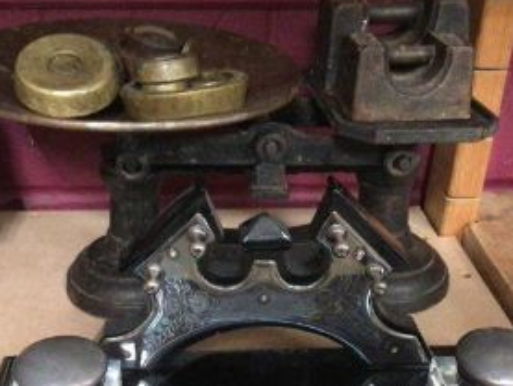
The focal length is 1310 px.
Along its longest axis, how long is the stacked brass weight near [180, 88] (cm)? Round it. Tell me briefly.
Around 8 centimeters long.

